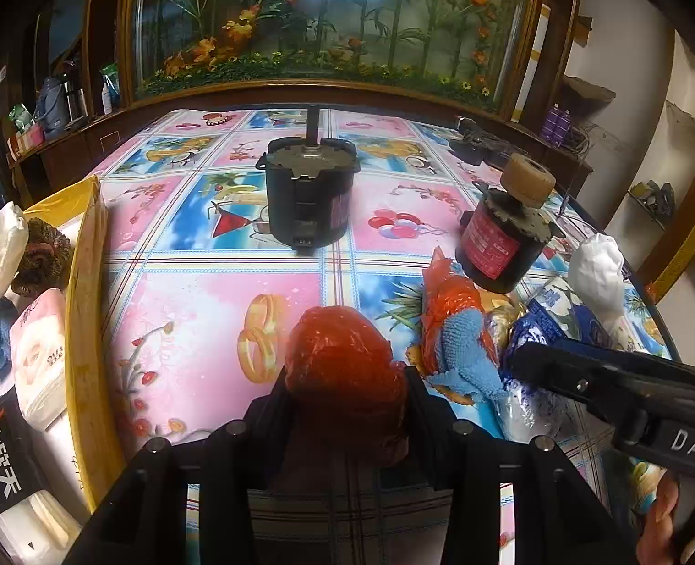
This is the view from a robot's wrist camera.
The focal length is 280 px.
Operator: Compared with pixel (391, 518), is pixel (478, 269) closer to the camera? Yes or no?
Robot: no
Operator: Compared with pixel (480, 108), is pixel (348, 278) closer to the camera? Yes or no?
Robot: yes
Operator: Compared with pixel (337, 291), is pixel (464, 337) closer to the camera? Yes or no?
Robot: yes
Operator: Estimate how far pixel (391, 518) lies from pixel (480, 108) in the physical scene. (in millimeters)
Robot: Estimated: 1494 mm.
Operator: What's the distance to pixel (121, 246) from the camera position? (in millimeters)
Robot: Around 174 mm.
